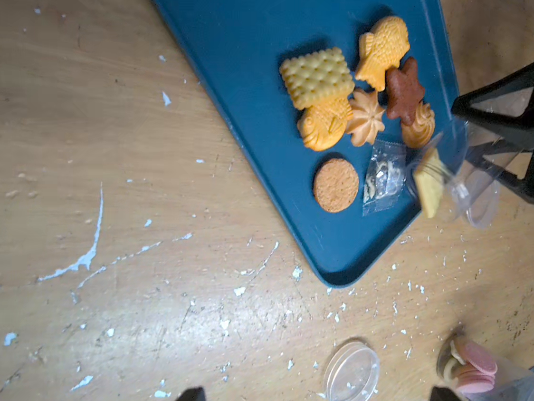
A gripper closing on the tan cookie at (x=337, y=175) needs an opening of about 4.2 cm.
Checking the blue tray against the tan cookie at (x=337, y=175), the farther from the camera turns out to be the tan cookie.
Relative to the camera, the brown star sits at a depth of 27.3 cm.
